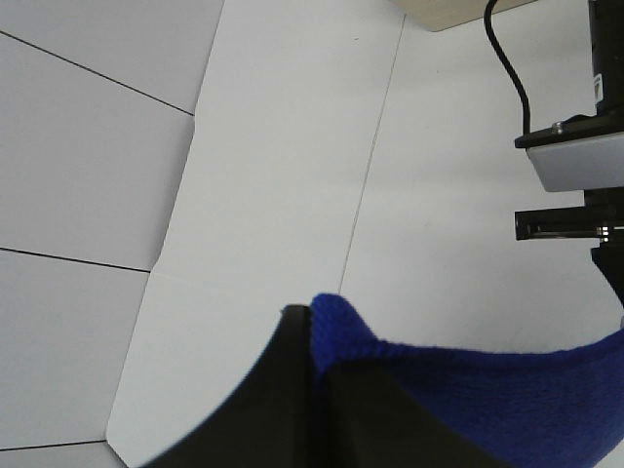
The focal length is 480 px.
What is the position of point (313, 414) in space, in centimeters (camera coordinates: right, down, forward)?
(0.1, 4.1, 9.7)

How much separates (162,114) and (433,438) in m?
1.12

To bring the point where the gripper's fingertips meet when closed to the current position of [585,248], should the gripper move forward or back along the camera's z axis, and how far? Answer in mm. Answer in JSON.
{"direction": "forward", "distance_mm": 399}

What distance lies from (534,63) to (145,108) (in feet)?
2.62

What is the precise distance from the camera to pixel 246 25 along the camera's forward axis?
1094 millimetres

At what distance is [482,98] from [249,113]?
0.52m

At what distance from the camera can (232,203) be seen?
98.8 cm

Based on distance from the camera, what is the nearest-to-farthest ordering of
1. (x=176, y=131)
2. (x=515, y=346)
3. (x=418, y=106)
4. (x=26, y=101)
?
(x=515, y=346)
(x=418, y=106)
(x=26, y=101)
(x=176, y=131)

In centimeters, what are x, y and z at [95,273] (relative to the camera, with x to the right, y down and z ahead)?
(-47.0, 13.3, 105.9)

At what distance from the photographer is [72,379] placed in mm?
1063

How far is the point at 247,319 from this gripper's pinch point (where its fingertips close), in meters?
0.78

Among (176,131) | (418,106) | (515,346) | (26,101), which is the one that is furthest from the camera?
(176,131)

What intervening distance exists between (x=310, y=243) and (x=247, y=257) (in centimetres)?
16.7

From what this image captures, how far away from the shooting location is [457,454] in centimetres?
6.1

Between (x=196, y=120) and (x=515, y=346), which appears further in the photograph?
(x=196, y=120)

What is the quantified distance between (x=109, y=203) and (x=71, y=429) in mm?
511

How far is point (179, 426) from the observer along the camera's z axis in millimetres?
942

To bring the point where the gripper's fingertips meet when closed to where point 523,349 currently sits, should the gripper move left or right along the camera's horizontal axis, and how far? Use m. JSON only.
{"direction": "right", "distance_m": 0.238}

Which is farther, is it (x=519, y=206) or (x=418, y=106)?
(x=418, y=106)

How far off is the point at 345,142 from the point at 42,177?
61.1cm

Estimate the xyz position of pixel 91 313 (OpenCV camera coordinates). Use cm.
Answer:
(-48.1, 22.1, 106.6)

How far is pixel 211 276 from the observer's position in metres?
0.98

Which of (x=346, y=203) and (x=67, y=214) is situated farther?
(x=67, y=214)

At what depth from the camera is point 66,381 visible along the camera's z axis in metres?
1.06

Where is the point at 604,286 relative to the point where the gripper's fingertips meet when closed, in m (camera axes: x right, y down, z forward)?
(0.304, 0.044, 0.380)

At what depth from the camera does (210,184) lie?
1060mm

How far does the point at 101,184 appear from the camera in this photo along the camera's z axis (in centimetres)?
103.7
